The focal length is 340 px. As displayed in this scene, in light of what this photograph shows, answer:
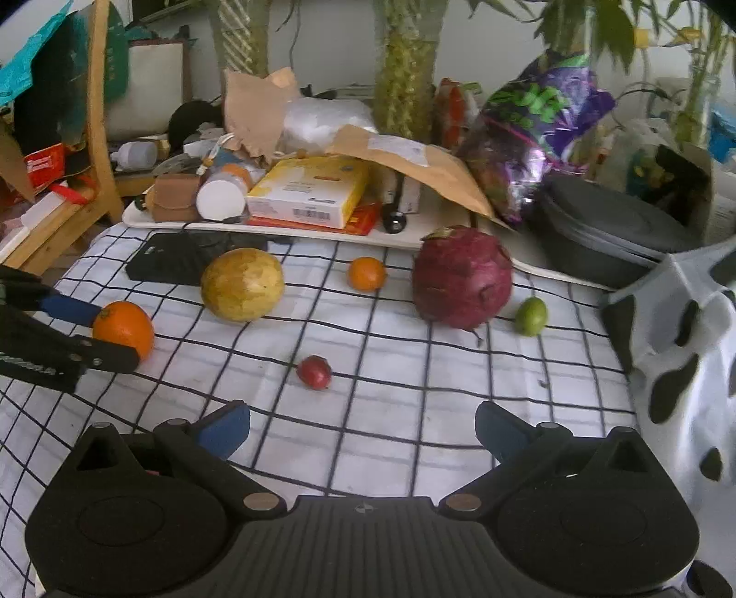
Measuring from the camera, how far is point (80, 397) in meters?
0.200

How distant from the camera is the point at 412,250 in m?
0.319

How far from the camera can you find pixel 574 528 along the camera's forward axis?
0.043m

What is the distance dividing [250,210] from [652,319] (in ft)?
1.327

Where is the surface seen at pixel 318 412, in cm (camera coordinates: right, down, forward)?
(-2.8, 5.8, 21.0)

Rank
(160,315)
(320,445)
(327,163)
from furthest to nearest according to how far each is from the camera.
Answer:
(327,163), (160,315), (320,445)

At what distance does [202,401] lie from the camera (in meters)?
0.210

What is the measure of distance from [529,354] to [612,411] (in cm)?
8.3

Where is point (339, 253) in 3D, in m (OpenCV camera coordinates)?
(-0.022, -0.063, 0.317)

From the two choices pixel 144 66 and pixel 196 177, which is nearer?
pixel 196 177

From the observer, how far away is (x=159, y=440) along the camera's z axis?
74 millimetres

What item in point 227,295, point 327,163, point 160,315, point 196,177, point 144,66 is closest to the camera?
point 227,295

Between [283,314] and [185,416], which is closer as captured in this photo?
[185,416]

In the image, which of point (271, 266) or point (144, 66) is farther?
point (144, 66)

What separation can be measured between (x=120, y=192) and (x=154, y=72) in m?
0.333

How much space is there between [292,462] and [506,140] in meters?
0.342

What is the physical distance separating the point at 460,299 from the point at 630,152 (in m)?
0.382

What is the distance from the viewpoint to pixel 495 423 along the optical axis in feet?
0.362

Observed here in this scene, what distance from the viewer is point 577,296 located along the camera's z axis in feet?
0.941

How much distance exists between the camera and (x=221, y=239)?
31.5 centimetres

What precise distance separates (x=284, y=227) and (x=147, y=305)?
15.5 cm

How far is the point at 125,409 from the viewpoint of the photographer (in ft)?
0.653

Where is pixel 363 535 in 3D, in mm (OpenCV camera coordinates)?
(0, 35, 49)
